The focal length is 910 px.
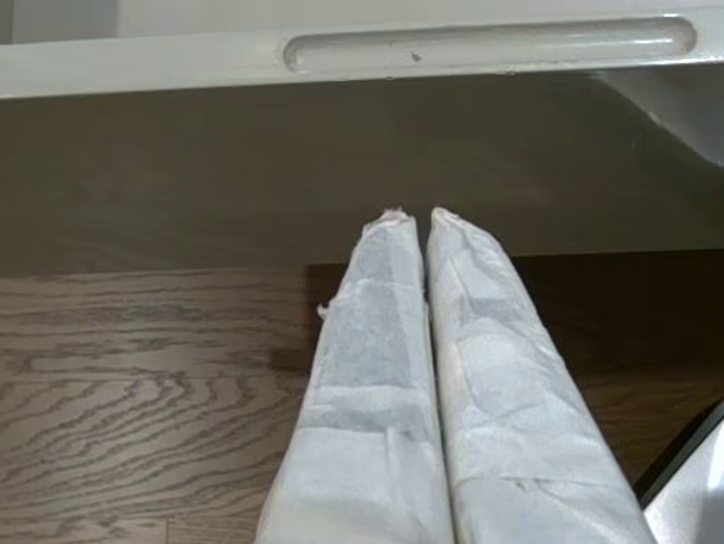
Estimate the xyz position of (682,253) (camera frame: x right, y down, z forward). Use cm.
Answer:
(29.7, -1.7, 85.6)

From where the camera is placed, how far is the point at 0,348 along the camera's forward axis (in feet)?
2.806

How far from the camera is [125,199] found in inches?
14.65

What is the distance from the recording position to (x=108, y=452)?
0.831 meters

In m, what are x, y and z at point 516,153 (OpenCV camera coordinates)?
(0.055, -0.043, 0.335)

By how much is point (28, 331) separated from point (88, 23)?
0.434 m

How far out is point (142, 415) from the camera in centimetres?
84.0

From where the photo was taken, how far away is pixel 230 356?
85.4cm

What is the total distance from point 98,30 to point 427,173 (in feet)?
0.829

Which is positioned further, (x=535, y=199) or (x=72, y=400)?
(x=72, y=400)

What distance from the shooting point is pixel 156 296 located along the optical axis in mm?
866

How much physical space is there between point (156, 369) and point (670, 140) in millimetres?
620

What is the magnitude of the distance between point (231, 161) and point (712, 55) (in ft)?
0.544

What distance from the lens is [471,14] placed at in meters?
0.501

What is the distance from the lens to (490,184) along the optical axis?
365mm

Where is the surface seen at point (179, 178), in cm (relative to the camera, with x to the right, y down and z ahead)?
(-7.1, -3.6, 35.0)

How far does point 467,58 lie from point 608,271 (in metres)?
0.612

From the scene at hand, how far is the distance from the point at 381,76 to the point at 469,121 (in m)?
0.045

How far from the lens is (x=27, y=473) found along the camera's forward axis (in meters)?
0.827
